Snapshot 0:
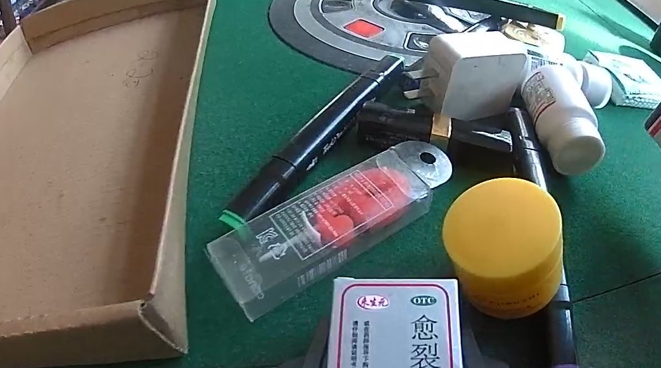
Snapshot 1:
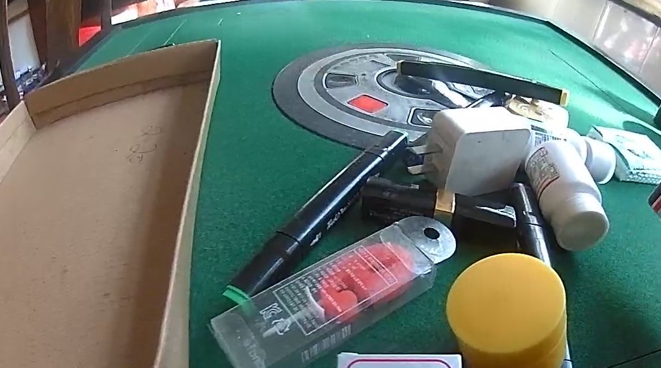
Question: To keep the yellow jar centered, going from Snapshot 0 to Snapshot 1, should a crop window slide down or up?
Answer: Down.

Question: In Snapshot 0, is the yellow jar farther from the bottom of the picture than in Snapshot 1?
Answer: Yes.

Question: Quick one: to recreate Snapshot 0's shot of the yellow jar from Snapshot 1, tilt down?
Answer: Yes.

